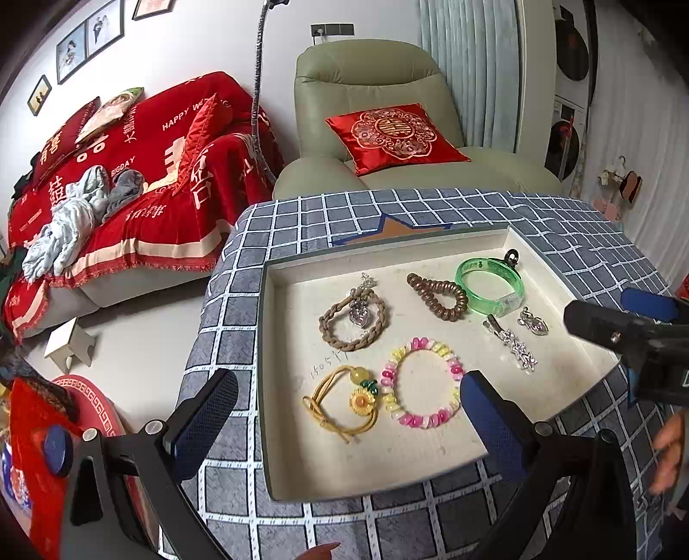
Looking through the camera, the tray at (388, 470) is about 14 cm away.
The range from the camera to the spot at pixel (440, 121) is 101 cm.
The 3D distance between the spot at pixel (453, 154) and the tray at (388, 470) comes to 97 cm.
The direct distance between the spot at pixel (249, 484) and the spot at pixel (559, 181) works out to 115 cm.
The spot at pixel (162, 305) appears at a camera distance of 107 cm.
